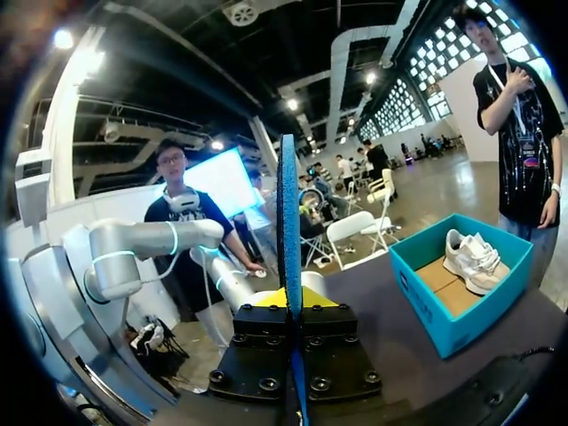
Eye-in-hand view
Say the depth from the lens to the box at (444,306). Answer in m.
Its depth is about 0.225 m.
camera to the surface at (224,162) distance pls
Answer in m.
It's roughly 1.729 m from the lens.
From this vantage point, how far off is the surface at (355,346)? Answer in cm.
I'd say 6.3 cm.
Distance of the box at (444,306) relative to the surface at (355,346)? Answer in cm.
roughly 30.3 cm
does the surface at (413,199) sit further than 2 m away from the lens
yes
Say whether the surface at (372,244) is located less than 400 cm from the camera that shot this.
yes
